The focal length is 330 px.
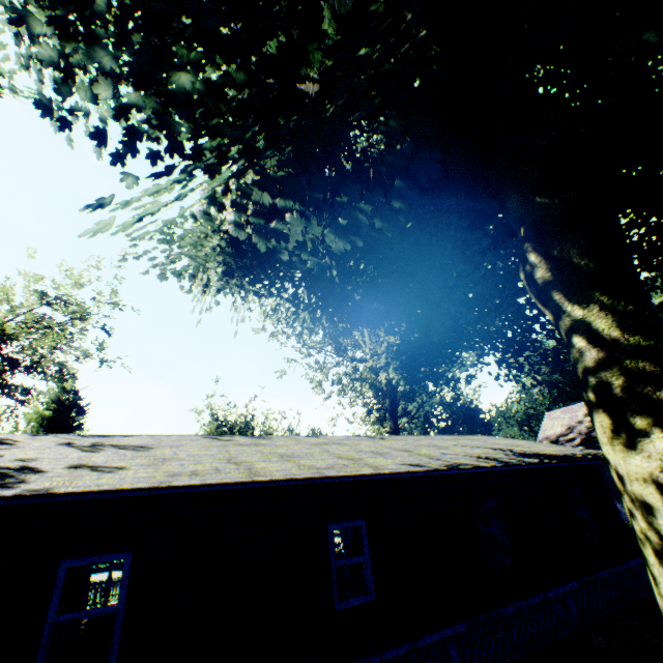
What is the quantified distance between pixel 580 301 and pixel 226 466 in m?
7.38

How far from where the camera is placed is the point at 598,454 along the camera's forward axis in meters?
13.4

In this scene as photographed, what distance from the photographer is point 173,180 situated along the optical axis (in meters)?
5.18

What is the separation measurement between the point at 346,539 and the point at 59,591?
29.3 feet

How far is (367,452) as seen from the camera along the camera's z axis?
10414 millimetres

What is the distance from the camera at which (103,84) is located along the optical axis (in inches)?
134

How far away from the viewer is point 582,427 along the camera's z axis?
106 ft

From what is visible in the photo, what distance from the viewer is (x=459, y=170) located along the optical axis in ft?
22.9

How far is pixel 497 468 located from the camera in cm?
952

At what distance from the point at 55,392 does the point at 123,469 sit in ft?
91.1

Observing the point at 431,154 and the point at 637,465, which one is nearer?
the point at 637,465

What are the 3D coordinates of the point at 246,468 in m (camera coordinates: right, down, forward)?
(-1.83, 2.94, 7.11)

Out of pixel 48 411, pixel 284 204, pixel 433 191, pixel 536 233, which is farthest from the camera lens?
pixel 48 411

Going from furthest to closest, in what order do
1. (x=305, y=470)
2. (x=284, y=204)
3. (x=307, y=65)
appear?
(x=284, y=204) > (x=305, y=470) > (x=307, y=65)

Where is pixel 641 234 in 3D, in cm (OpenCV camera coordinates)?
(1256, -392, 1342)

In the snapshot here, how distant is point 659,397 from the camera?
14.1 feet

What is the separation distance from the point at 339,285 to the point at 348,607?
9.39 m

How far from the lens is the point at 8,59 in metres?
8.03

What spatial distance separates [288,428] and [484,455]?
162 feet

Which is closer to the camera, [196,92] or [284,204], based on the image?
[196,92]

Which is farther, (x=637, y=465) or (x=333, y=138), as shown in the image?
(x=333, y=138)

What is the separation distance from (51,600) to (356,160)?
10870 millimetres

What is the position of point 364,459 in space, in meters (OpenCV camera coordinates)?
(0.89, 3.51, 9.09)
